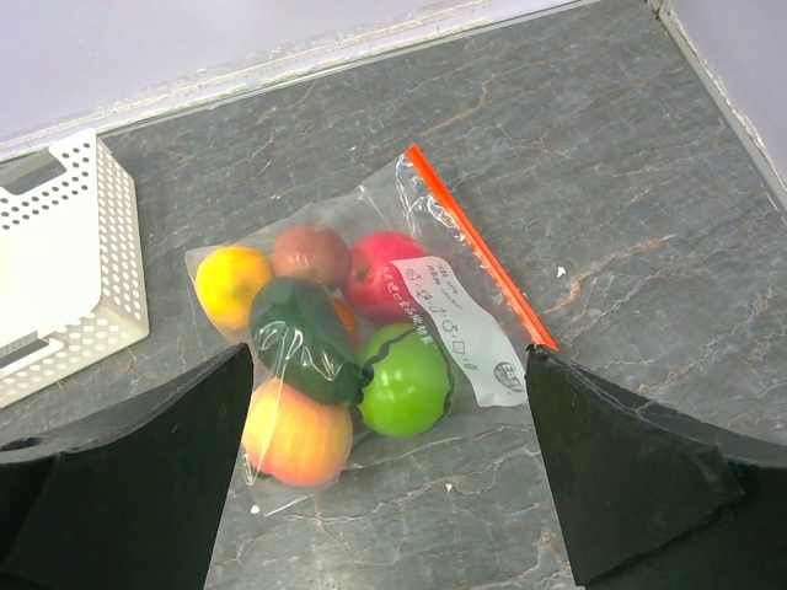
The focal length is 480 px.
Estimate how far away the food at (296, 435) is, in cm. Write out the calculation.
Real size ~ 5.8 cm
Edge pixels: (279, 480), (311, 400)
Size in pixels = sqrt((311 - 279)**2 + (480 - 400)**2) = 86 px
Depth = focal length * real size / size in pixels = 480 * 5.8 / 86 = 32.4 cm
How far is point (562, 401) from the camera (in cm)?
11.9
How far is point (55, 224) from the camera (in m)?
0.636
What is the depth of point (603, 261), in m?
0.416
